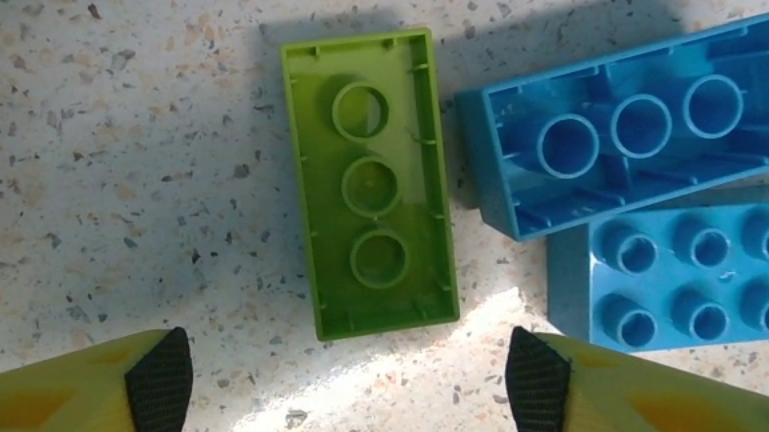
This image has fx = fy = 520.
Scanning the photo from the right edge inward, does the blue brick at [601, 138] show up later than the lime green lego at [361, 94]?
no
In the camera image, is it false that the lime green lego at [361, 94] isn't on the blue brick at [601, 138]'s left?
yes
